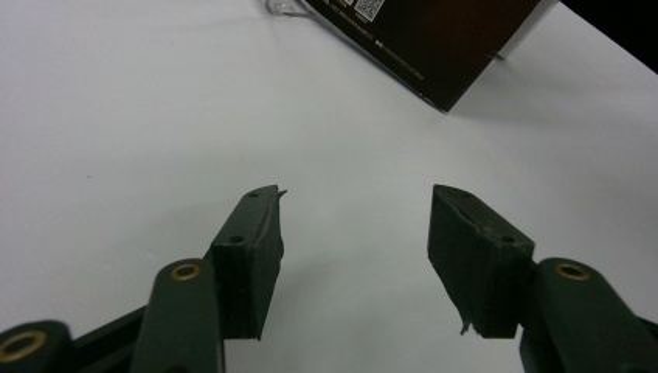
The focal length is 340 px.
I'd like the distance from the camera to the spot at pixel (263, 45). In centimeters, please. Answer: 21.4
Can you tell how far the spot at pixel (376, 184) is from the camera, in centimeters? Answer: 17.1
Tell me which of the spot at pixel (315, 148) and the spot at pixel (362, 263) sits nearer to the lens. Answer: spot at pixel (362, 263)
I'd like the distance from the camera to the spot at pixel (441, 165). In centimeters, please. Answer: 19.5
